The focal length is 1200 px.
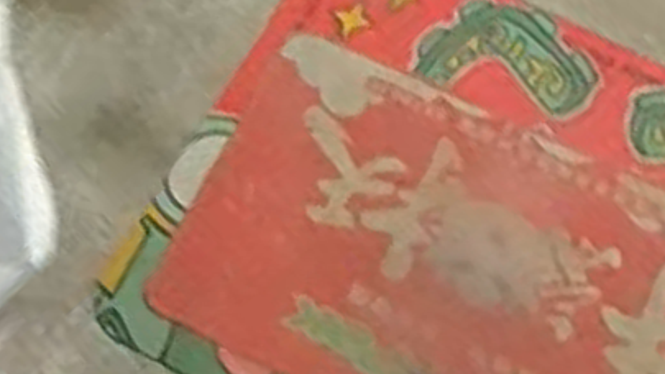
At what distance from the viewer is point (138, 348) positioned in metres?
1.55

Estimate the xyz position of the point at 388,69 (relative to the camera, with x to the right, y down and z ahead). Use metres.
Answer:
(0.083, -0.175, 1.799)

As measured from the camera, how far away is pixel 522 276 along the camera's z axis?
66.03 inches

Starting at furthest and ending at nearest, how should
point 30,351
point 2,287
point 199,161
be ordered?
point 199,161 → point 30,351 → point 2,287

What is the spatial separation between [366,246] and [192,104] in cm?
33.5

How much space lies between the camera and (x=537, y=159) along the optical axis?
1762mm

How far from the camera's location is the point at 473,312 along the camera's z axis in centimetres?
164.1

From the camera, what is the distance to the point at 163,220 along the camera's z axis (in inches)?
64.88

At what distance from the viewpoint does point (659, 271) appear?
1.73 m

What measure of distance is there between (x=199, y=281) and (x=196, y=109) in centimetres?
27.9

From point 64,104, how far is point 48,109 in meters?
0.03

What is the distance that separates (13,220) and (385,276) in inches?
34.58

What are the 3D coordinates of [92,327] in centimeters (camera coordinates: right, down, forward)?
(-31.4, 18.4, 156.1)

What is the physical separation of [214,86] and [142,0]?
7.49 inches

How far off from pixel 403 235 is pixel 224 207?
25.0 cm

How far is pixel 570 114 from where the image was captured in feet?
5.93

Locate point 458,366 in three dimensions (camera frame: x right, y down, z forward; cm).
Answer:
(16.5, 23.5, 160.0)

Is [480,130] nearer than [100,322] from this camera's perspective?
No

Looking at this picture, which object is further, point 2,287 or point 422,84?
point 422,84

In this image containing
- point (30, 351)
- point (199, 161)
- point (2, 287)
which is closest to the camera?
point (2, 287)

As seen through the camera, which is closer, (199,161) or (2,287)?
(2,287)

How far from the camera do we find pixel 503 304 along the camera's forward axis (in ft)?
5.42

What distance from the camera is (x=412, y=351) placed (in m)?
1.59
